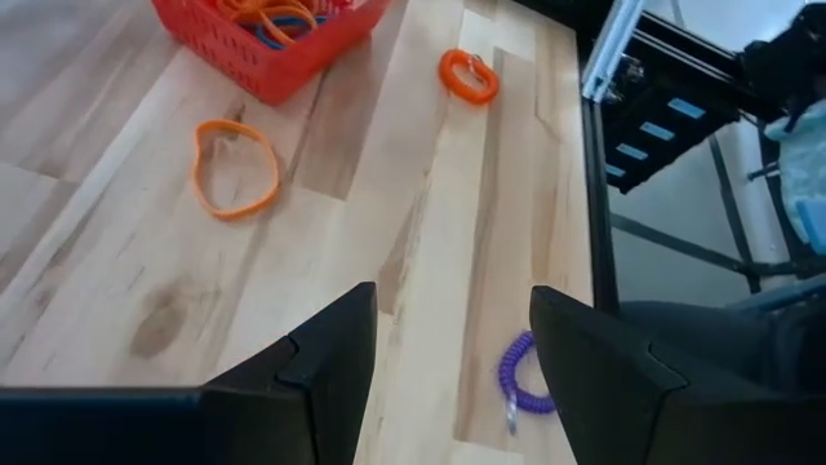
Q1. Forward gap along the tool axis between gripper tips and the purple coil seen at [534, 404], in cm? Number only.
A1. 9.3

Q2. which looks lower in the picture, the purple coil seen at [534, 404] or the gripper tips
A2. The purple coil seen at [534, 404].

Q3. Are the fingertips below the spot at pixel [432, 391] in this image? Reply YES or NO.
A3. NO.

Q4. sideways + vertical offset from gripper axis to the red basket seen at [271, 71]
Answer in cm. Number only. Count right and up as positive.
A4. (-9.5, 6.2)

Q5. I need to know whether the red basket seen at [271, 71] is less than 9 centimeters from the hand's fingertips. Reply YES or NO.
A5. NO.

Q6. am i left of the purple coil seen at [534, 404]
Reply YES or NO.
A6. YES.

